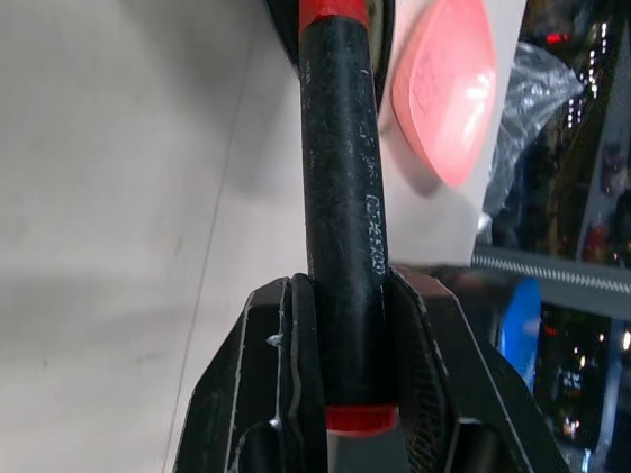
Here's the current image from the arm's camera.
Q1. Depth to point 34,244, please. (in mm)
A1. around 159 mm

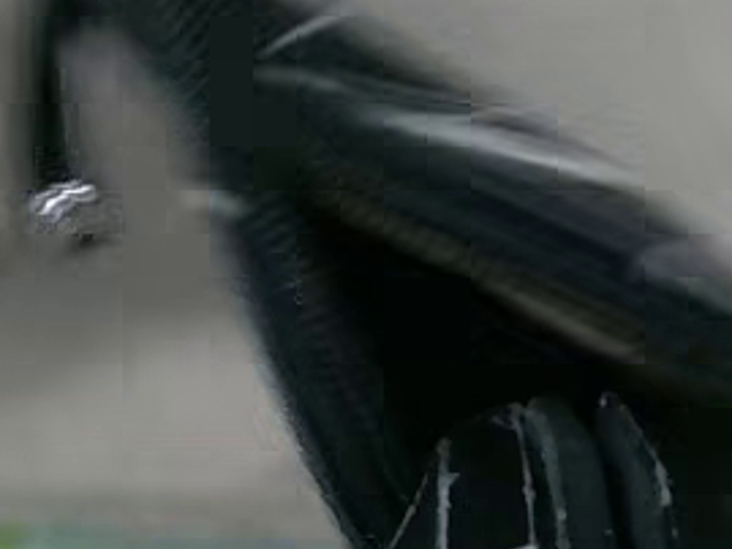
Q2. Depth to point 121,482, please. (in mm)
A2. around 185 mm

